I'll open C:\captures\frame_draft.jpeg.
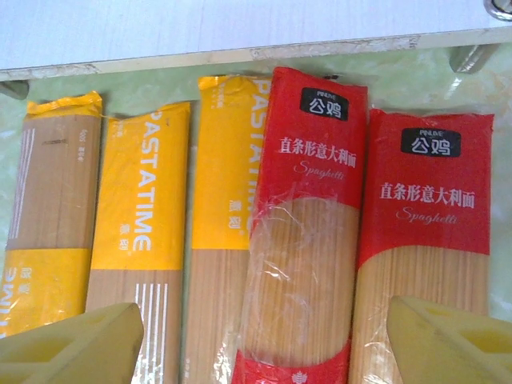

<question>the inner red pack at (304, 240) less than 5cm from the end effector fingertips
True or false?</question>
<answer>false</answer>
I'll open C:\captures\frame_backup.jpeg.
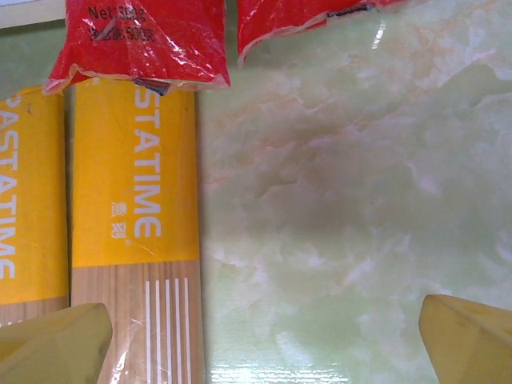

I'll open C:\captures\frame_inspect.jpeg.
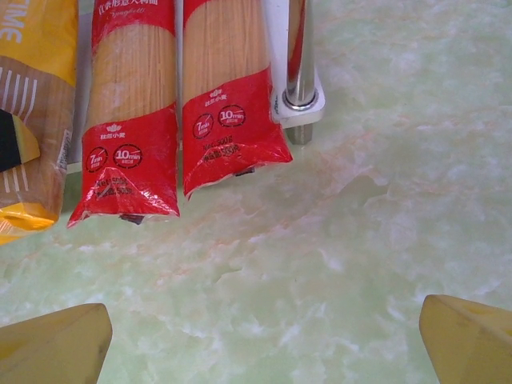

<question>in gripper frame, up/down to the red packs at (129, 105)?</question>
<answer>The red packs at (129, 105) is 3.1cm up.</answer>
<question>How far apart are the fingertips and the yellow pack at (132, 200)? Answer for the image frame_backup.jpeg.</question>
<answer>The gap is 13.0cm.</answer>
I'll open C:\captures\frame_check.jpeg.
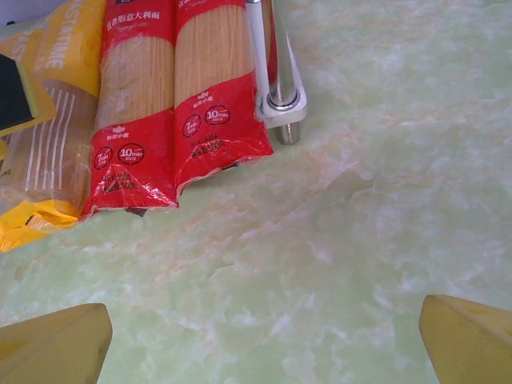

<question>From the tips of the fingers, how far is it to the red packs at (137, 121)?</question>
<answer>roughly 22.9cm</answer>
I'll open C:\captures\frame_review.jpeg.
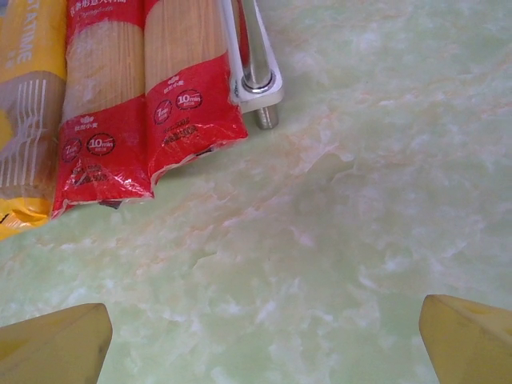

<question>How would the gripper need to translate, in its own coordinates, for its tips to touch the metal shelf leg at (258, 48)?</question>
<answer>0.2cm to the left, 7.3cm up and 19.2cm forward, gripper frame.</answer>
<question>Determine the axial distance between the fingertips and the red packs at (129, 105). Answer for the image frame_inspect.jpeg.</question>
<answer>Looks like 19.0cm.</answer>
